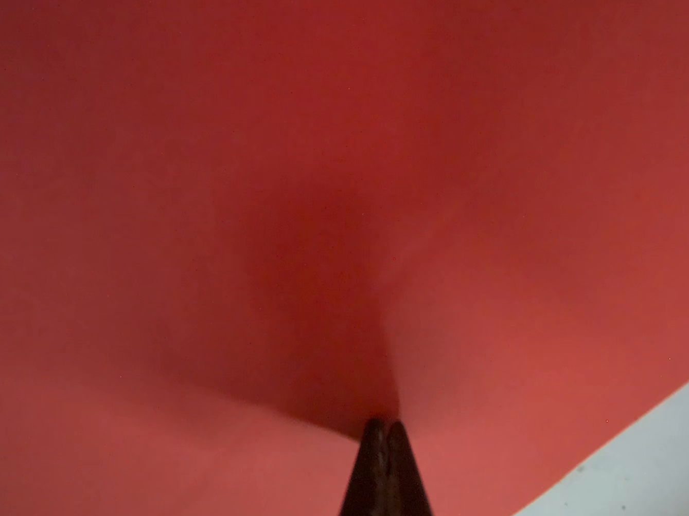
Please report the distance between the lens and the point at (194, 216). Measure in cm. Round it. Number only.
7
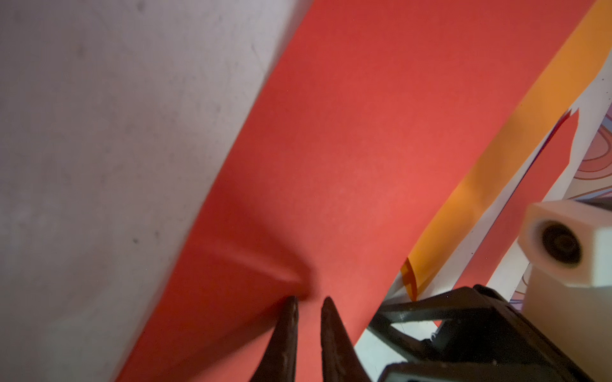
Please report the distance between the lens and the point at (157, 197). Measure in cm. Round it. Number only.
6
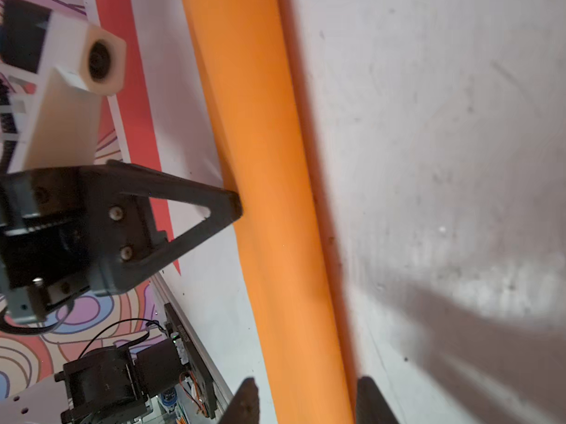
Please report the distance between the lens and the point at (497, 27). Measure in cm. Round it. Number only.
6
